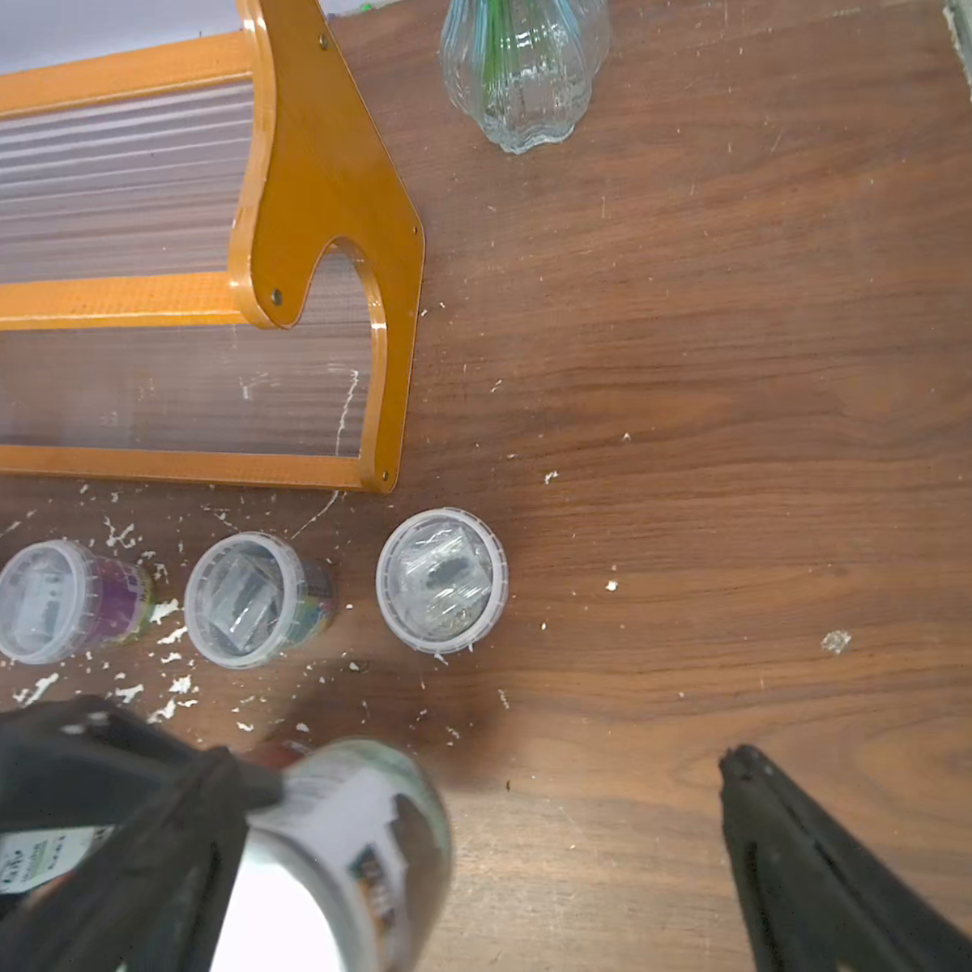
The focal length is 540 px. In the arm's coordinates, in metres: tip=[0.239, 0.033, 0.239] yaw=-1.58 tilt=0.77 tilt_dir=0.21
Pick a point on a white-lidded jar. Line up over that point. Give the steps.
White-lidded jar: pixel (441, 575)
Where the gripper would land: (561, 687)
Error right in the picture ≈ -0.056 m
Error up in the picture ≈ 0.054 m
Picture right, in the arm's axes = (cos(yaw), sin(yaw)) = (cos(-1.58), sin(-1.58)) = (-0.009, -1.000)
Picture up, in the arm's axes = (-sin(yaw), cos(yaw)) = (1.000, -0.009)
Move = error right × picture right + error up × picture up = -0.056 × (-0.009, -1.000) + 0.054 × (1.000, -0.009) = (0.055, 0.056) m
Goal = tip + move = (0.239, 0.033) + (0.055, 0.056) = (0.294, 0.089) m
Length of the move = √(0.055² + 0.056²) = 0.078 m
Lined up to begin with (within 0.02 m)? 0.078 ≥ 0.02, so no
